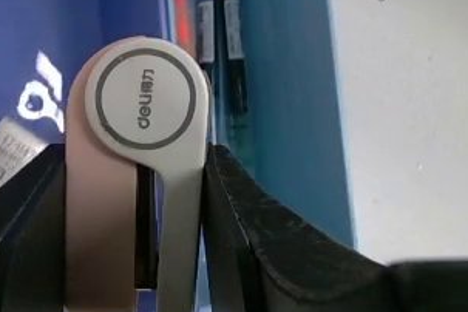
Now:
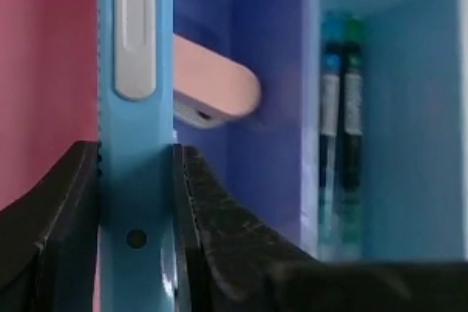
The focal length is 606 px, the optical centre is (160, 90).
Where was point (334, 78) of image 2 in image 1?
[209, 3]
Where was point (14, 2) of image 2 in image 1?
out of view
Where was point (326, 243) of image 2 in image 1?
hidden
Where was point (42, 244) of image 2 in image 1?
on the gripper
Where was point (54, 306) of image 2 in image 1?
on the gripper
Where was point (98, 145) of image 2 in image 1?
on the gripper
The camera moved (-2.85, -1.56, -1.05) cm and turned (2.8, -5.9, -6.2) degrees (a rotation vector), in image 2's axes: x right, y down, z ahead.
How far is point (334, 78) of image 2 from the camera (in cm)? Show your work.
Match in image 1: (209, 3)
Lens distortion: small
Without the rotation = (209, 3) rotated by (-2.8, 5.9, 6.2) degrees = (280, 41)
Shift in x = 280 - 334 = -54 px
Pixels from centre = 280 - 160 = 120 px
Depth = (focal length × move right - pixels from centre × move ahead) / shift = (606 × (-2.85) - 120 × (-1.05)) / (-54) = (-1727.1 - (-126)) / (-54) = -1601.1 / (-54) = 29.6 cm
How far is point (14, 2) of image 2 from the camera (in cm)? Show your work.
Match in image 1: out of view, so can't triangulate
Depth by eye ≈ 26.2 cm
